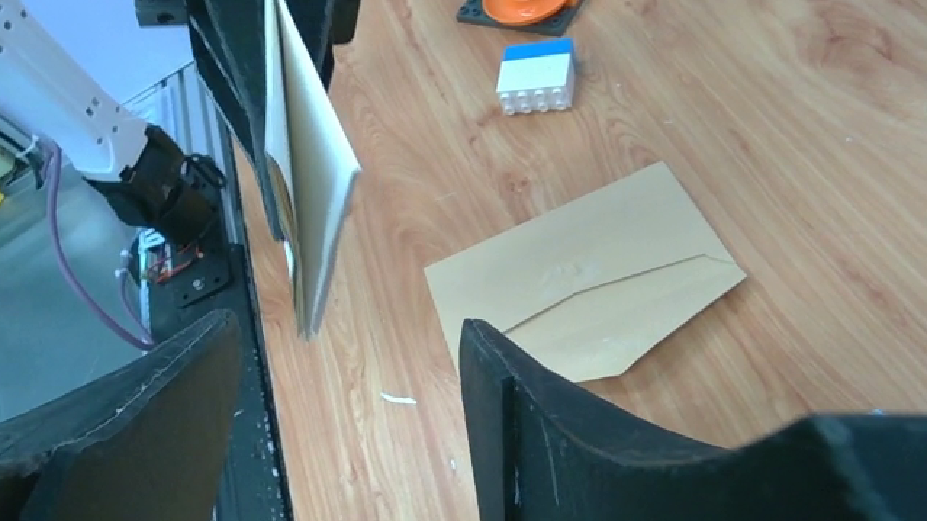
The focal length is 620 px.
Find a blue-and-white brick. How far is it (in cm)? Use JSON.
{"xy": [534, 87], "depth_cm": 56.5}
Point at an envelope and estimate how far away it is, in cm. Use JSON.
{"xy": [589, 280], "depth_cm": 48.7}
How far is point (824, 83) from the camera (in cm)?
48.4
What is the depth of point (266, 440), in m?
0.54
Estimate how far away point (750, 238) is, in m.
0.45
